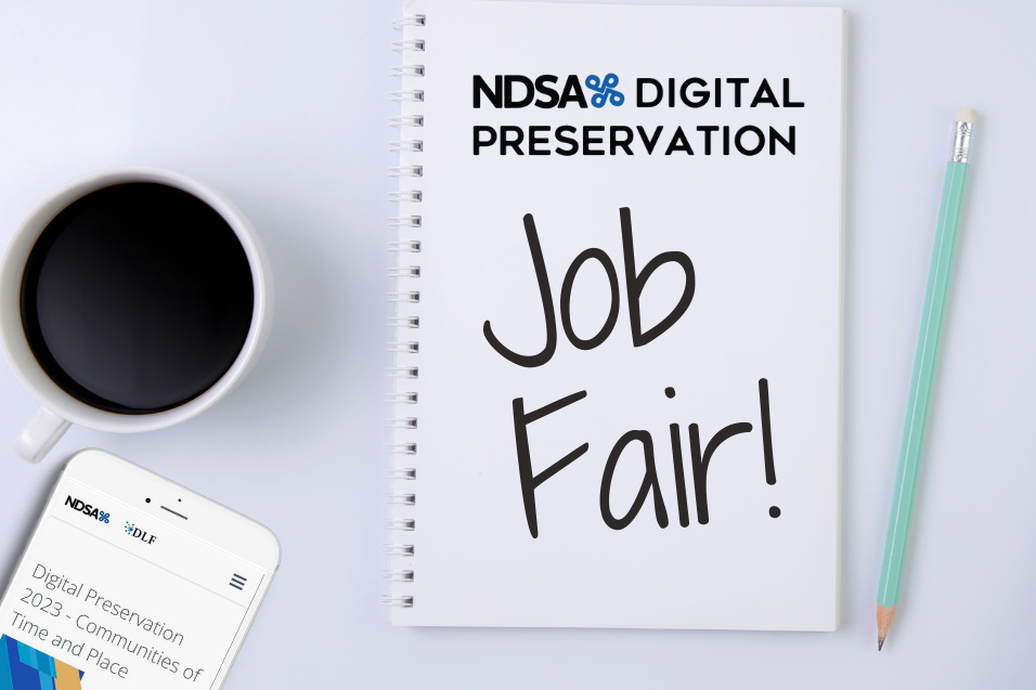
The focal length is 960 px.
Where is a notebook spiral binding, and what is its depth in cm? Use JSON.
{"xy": [404, 308], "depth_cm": 33.6}
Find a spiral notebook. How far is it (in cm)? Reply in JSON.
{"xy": [616, 316], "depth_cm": 33.7}
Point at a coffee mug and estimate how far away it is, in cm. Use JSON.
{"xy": [128, 304], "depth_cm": 31.2}
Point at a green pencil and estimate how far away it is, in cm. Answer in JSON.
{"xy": [924, 378], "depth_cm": 33.8}
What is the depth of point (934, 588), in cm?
34.5
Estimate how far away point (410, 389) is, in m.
0.335
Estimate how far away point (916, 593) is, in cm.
34.5
